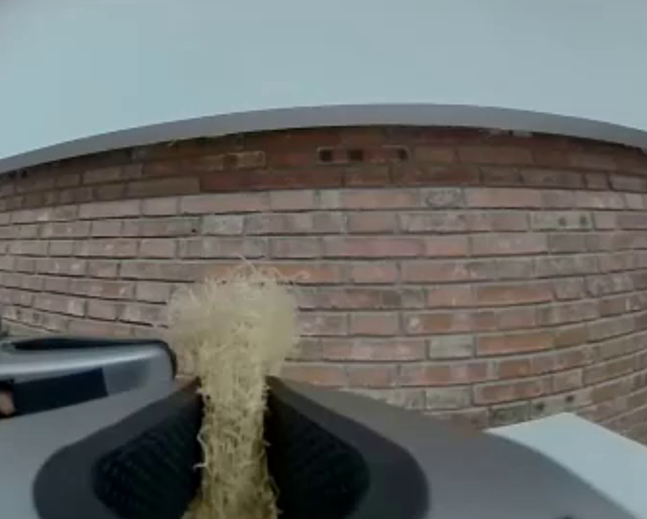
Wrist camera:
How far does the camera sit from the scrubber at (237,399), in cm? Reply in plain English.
The scrubber at (237,399) is at a depth of 8.9 cm.
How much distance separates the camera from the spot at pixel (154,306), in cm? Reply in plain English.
The camera's distance to the spot at pixel (154,306) comes out to 67.0 cm.
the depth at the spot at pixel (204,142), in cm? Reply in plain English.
In this image, the depth of the spot at pixel (204,142) is roughly 71.7 cm.
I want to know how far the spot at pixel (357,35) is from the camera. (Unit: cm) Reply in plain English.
The range from the camera to the spot at pixel (357,35) is 61.5 cm.
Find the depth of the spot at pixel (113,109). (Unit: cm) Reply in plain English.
The spot at pixel (113,109) has a depth from the camera of 57.2 cm.
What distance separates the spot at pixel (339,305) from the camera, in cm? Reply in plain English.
The distance from the camera to the spot at pixel (339,305) is 69.4 cm.
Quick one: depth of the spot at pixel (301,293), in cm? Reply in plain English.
From where the picture was taken, the spot at pixel (301,293) is about 69.2 cm away.
